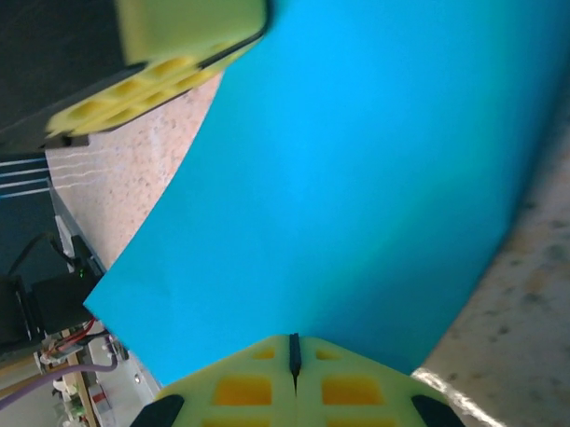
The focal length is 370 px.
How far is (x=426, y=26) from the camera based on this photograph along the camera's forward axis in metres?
0.067

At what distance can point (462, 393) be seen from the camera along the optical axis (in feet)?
0.259

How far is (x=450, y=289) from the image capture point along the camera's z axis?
76 millimetres

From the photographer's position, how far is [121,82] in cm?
8.3

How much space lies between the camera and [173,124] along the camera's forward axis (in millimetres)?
166

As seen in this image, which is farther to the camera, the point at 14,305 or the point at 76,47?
the point at 14,305

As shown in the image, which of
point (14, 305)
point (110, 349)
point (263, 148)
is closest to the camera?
point (263, 148)

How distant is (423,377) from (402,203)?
43mm

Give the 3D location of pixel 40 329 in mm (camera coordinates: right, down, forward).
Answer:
(-262, 124, 389)

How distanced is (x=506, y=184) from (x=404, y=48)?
0.033 meters

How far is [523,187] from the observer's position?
60 mm

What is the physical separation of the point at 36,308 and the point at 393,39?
452mm

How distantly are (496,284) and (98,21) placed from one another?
0.306 ft

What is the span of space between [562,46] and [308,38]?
55 millimetres

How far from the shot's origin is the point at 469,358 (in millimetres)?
76

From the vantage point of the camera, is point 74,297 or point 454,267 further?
point 74,297

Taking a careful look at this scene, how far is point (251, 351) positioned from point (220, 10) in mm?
78

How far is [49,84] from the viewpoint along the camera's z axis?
76mm

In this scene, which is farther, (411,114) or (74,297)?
(74,297)

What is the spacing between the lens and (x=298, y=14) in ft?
0.297

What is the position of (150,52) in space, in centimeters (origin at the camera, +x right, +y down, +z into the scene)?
(-2.8, -3.4, 7.8)

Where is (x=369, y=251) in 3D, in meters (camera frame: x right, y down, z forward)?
(0.021, 0.009, 0.091)

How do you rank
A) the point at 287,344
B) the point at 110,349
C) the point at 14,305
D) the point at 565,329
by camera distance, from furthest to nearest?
the point at 110,349 → the point at 14,305 → the point at 287,344 → the point at 565,329
